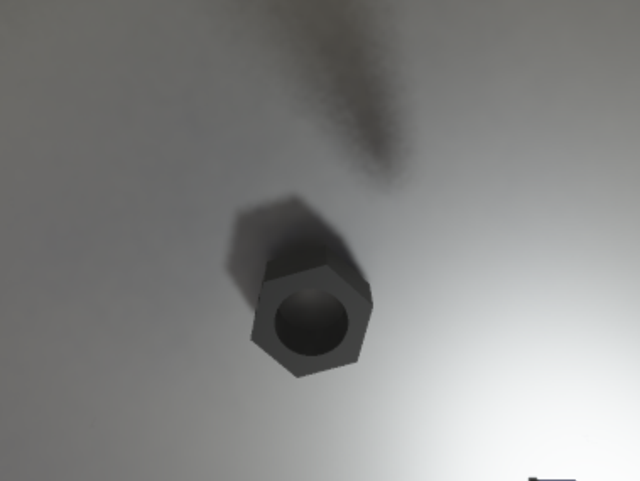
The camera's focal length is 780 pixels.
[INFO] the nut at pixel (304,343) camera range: 14.1 cm
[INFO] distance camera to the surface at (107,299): 14.4 cm
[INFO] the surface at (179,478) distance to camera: 15.7 cm
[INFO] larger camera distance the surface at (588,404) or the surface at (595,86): the surface at (588,404)
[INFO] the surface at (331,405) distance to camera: 15.2 cm
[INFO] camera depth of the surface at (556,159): 13.5 cm
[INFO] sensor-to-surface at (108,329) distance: 14.6 cm
